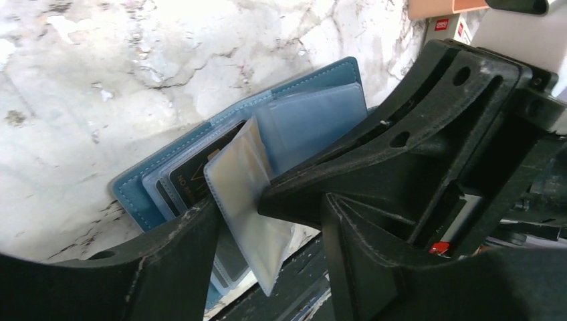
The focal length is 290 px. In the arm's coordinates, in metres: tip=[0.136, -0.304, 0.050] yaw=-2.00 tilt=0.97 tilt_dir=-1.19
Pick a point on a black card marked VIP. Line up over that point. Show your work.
Black card marked VIP: at (188, 180)
Going straight down, the gripper lands at: (272, 200)
Error right in the picture ≈ -0.030 m
Error up in the picture ≈ 0.011 m
Picture right, in the arm's axes = (cos(yaw), sin(yaw)) = (cos(-2.00), sin(-2.00)) = (-0.416, -0.909)
Picture up, in the arm's axes = (-sin(yaw), cos(yaw)) = (0.909, -0.416)
Move = error right * picture right + error up * picture up = -0.030 * (-0.416, -0.909) + 0.011 * (0.909, -0.416) = (0.022, 0.023) m
Target = tip + move = (0.136, -0.304) + (0.022, 0.023) = (0.158, -0.281) m
Distance to move = sqrt(0.022^2 + 0.023^2) = 0.032 m
Lined up before the move (within 0.02 m)? 0.032 >= 0.02, so no
